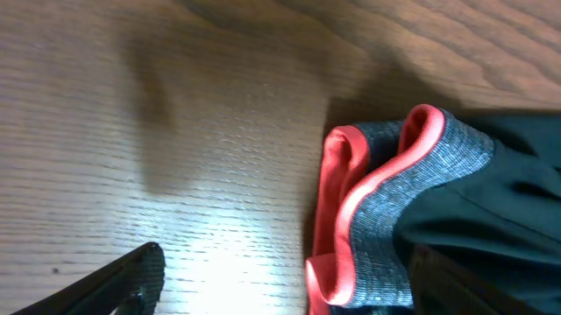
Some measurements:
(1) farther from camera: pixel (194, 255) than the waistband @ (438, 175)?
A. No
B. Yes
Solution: B.
